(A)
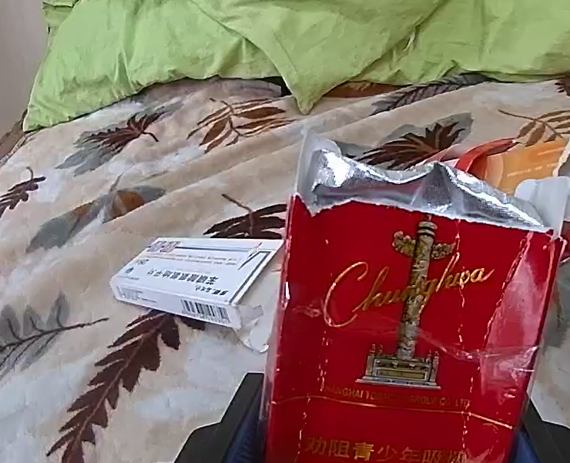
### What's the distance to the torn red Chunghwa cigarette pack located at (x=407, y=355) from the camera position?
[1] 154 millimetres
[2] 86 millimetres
2

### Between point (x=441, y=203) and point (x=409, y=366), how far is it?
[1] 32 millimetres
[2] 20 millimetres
1

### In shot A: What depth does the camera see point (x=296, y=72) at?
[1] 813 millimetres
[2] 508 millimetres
2

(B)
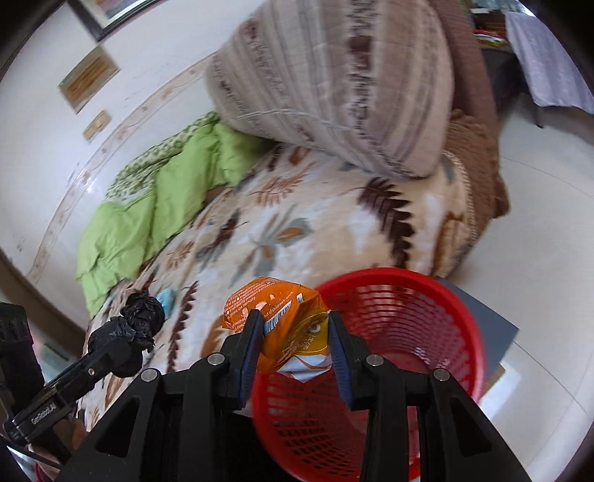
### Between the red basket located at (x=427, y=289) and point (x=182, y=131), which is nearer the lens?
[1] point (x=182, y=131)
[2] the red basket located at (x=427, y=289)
2

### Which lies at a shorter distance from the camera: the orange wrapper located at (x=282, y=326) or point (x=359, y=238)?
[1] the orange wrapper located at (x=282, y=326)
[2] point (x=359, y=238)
1

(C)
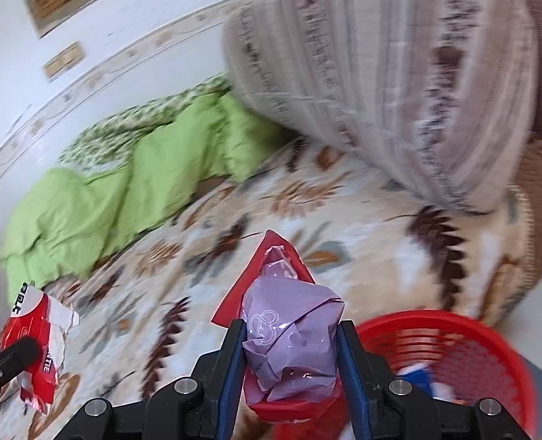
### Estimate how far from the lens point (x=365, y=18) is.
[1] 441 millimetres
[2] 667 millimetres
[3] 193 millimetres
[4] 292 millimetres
4

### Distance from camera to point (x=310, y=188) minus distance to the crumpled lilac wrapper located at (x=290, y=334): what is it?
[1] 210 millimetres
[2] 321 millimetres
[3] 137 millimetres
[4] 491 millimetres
4

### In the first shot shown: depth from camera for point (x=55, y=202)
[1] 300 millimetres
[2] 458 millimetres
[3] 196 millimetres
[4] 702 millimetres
2

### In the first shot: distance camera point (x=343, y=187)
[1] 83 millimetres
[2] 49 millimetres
1

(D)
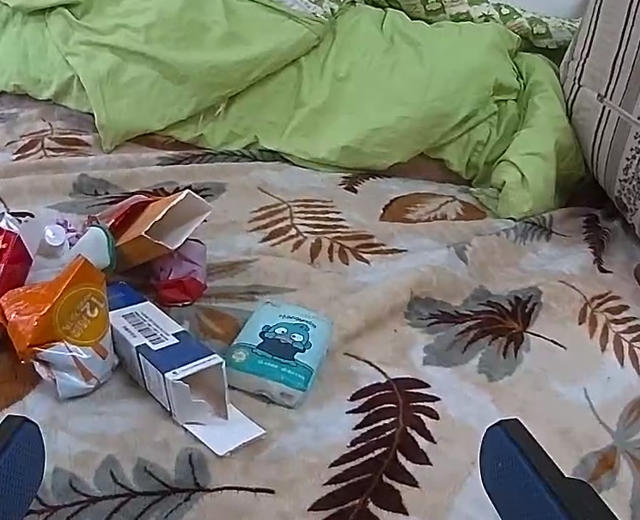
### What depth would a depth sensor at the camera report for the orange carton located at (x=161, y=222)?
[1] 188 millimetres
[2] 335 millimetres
2

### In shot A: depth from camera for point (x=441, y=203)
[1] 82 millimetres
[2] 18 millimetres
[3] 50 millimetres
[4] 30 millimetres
1

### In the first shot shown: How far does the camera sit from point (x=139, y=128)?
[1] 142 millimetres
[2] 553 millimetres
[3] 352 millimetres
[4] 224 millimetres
2

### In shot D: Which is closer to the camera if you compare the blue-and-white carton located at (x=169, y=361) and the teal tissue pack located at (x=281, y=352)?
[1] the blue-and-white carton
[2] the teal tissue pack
1

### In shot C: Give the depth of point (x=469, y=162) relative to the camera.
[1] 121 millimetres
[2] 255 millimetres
2

